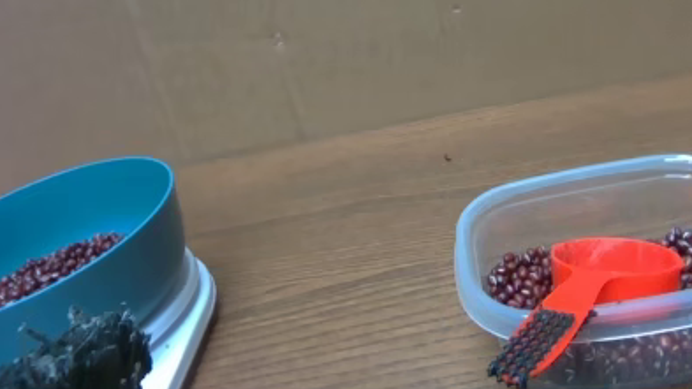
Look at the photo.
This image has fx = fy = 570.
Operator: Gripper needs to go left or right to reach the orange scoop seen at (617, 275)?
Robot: right
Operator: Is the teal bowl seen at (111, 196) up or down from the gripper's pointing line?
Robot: down
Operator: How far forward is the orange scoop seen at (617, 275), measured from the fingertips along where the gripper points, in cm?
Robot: around 14.0 cm
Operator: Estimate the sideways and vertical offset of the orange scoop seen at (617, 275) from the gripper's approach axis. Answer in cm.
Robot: right by 8.5 cm, then down by 9.6 cm
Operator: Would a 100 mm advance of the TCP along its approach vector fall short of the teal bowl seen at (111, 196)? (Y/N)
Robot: Y
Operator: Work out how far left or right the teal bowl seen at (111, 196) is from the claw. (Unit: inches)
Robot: left by 9.4 in
